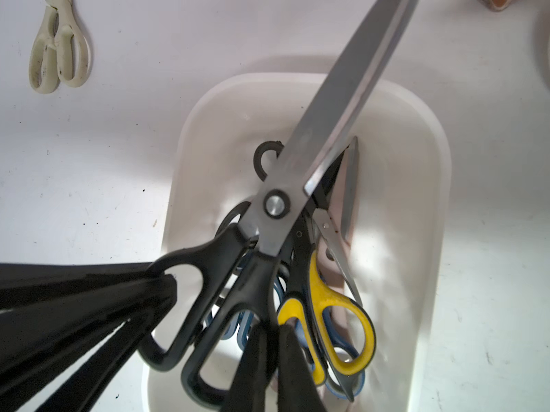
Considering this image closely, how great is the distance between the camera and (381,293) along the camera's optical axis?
0.610 ft

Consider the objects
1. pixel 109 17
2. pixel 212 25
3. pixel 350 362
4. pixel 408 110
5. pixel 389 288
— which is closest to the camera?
pixel 408 110

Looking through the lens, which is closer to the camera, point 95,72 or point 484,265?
point 484,265

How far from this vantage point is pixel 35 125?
0.263 meters

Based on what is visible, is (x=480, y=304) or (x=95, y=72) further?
(x=95, y=72)

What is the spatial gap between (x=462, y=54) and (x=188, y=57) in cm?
23.8

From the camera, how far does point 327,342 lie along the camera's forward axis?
163 mm

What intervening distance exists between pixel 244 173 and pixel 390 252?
13.7 cm

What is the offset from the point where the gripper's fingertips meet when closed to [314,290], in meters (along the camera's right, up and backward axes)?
(0.031, -0.008, -0.076)

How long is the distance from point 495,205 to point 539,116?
0.218ft

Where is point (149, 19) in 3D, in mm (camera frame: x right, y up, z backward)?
(-134, 185, -239)

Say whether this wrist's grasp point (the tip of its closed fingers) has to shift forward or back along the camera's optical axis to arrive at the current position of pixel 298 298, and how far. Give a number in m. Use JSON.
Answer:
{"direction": "forward", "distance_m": 0.079}

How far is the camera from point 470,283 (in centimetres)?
17.6

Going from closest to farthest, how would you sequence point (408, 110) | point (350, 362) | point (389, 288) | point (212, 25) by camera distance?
point (408, 110), point (350, 362), point (389, 288), point (212, 25)

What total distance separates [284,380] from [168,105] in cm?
24.3

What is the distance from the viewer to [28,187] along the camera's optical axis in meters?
0.261

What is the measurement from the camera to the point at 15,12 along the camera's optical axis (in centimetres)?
27.8

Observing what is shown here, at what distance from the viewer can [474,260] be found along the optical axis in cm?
17.6

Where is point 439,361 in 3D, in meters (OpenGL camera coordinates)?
(0.122, -0.108, -0.177)

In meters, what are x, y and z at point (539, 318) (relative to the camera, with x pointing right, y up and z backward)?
(0.183, -0.073, -0.167)

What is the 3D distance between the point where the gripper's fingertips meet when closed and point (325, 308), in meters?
0.096

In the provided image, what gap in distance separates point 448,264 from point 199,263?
18.5 cm

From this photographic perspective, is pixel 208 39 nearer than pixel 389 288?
No

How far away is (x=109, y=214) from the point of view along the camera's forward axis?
238 mm

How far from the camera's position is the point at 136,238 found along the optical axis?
231 millimetres

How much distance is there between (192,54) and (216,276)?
226 mm

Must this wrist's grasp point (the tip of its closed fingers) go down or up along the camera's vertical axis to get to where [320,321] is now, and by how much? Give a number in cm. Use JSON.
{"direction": "down", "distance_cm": 2.7}
